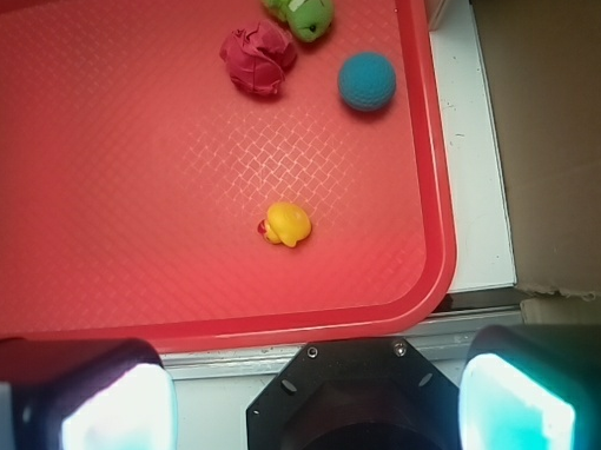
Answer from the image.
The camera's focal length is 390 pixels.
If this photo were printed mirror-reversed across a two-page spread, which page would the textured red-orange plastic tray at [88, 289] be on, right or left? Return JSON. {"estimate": "right"}
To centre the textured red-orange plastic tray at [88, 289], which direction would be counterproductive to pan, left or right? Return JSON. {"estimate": "right"}
